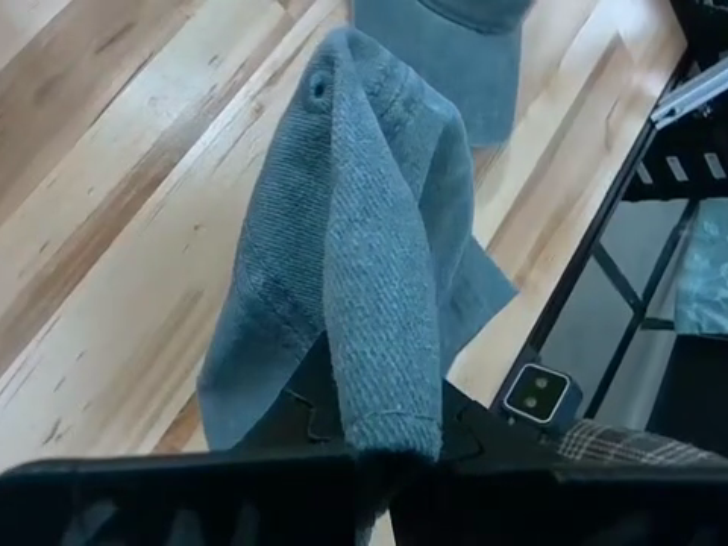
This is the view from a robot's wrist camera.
[request] Which one is more in the foreground, point [102, 199] or point [376, 229]?
[reply] point [376, 229]
[request] Tell me the distance from the viewpoint to point [686, 317]. (Unit: cm)
[reply] 241.2cm
[request] Camera-to-cloth near [354, 288] range in cm?
[reply] 7.5cm
[request] What's the range from the camera to point [370, 381] in cm?
[reply] 6.8cm
[request] Work out how far point [3, 108] is from the camera's viewpoint. (Unit: cm)
[reply] 22.5cm
[request] How much is the distance from point [370, 381] to the cloth near [354, 288] in cm?
[reply] 1.4cm
[request] Between point [102, 147] and point [102, 199], what's the distance in cm?
[reply] 2.7cm
